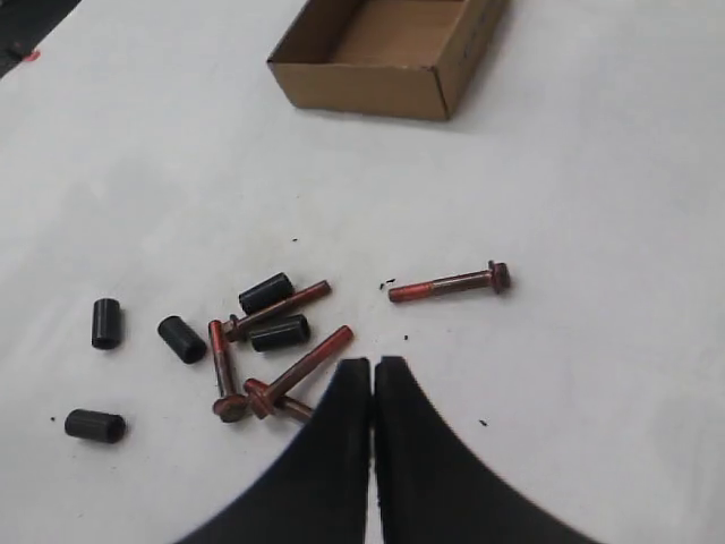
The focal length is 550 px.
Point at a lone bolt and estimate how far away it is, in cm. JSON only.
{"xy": [449, 282], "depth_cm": 33.4}
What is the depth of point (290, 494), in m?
0.074
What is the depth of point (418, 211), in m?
0.383
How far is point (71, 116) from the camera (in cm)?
59.0
